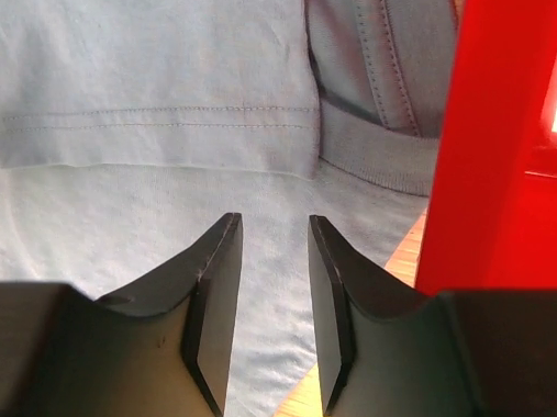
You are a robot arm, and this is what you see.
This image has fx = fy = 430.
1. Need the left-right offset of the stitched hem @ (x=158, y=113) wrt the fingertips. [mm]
Left 50 mm
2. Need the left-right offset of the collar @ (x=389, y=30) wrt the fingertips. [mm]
Right 38 mm
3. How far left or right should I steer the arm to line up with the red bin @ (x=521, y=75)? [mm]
Right 40 mm
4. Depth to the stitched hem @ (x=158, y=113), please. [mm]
184 mm
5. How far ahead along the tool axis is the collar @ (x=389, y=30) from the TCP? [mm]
42 mm
